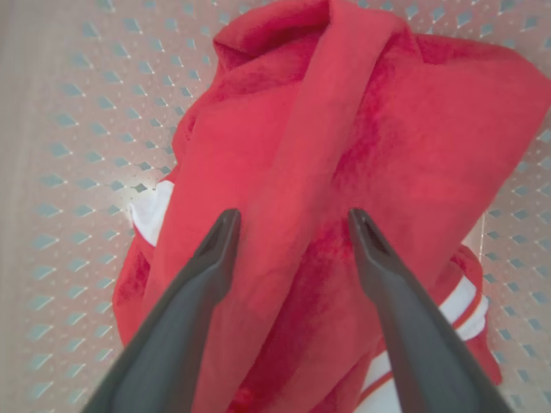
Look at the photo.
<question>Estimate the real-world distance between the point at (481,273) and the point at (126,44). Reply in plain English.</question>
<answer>Approximately 21.0 centimeters.</answer>
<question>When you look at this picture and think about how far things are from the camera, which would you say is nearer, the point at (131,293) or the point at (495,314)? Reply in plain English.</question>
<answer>Closer: the point at (495,314)</answer>
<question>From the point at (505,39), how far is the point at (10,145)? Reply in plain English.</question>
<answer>Straight line: 20.9 centimeters.</answer>
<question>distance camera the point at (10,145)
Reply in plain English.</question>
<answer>The camera is 11.3 centimeters from the point at (10,145).</answer>
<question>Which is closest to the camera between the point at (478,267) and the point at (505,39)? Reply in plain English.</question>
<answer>the point at (505,39)</answer>
